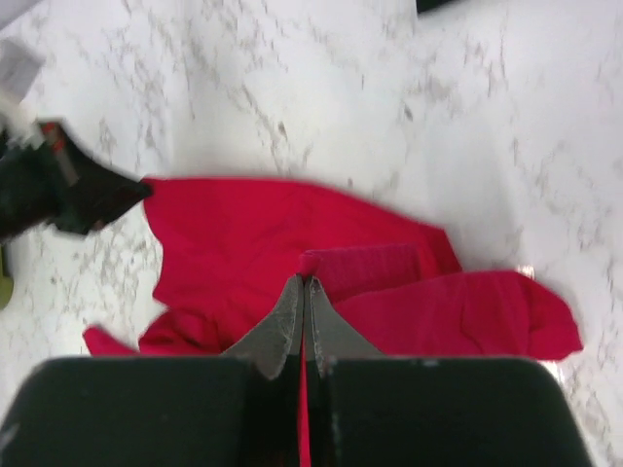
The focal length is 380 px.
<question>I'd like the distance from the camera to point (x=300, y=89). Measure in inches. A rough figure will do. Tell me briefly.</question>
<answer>15in.</answer>
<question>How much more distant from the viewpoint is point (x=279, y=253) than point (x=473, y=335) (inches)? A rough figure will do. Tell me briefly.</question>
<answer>My estimate is 4in.</answer>
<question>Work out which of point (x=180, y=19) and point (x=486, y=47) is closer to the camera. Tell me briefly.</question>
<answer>Point (x=486, y=47), it seems.</answer>
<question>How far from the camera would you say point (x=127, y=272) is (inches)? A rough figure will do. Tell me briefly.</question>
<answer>19in.</answer>
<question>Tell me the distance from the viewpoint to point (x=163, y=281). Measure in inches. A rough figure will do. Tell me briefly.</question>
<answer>Roughly 18in from the viewpoint.</answer>
